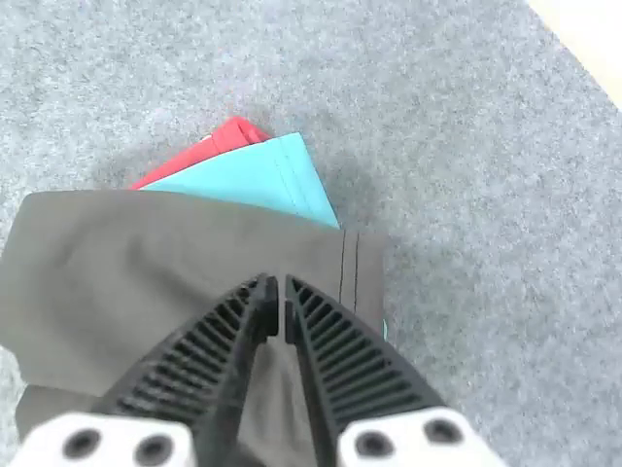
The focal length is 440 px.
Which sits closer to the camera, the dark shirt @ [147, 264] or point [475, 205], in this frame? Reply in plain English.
Of the two, the dark shirt @ [147, 264] and point [475, 205], the one nearest the camera is the dark shirt @ [147, 264].
